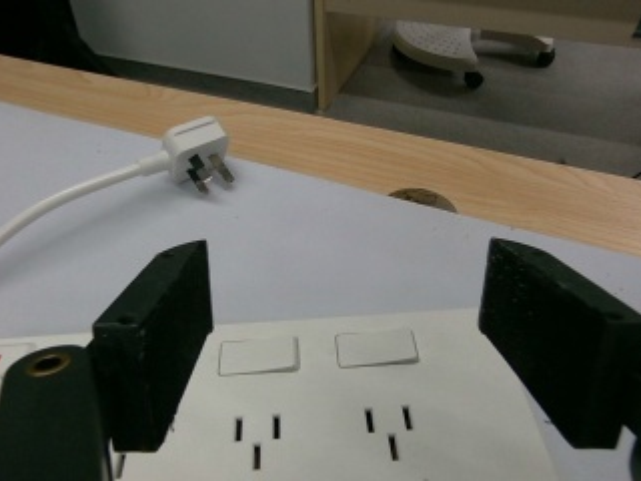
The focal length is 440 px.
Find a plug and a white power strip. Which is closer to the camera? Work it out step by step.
Plug: pixel (197, 139), depth ≈ 24.9 cm
White power strip: pixel (373, 397), depth ≈ 15.0 cm
Comparison: 15.0 < 24.9
Closer: white power strip
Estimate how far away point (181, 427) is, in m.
0.146
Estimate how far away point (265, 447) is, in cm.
14.1
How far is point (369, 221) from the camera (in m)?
0.245
